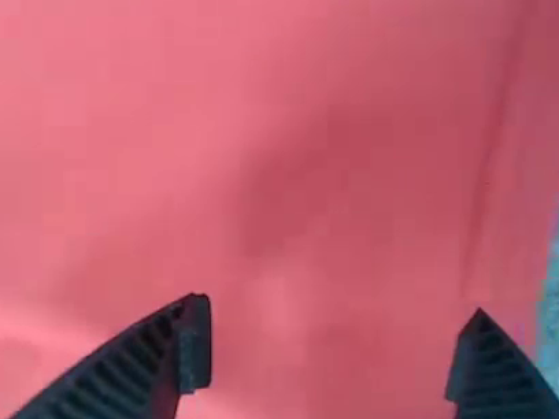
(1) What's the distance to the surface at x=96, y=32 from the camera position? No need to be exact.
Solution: Approximately 13 centimetres.
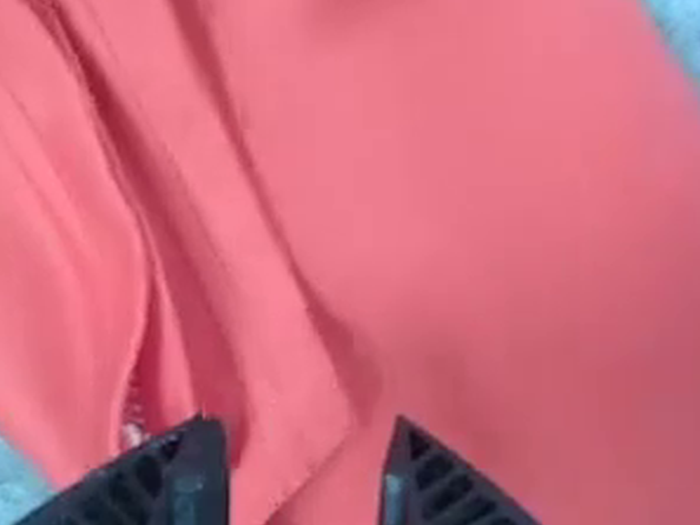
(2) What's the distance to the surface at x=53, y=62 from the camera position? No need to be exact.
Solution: Approximately 18 centimetres.
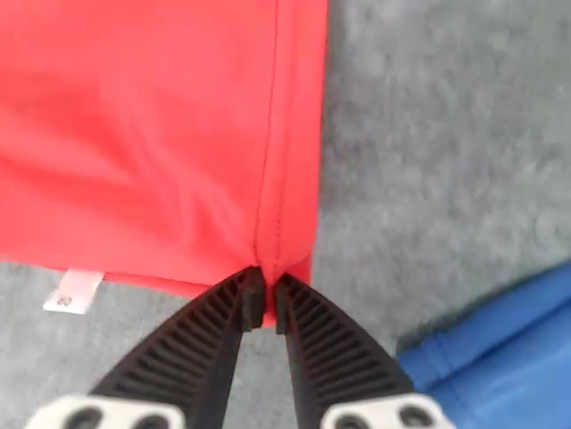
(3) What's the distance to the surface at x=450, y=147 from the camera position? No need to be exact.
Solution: Approximately 17 centimetres.
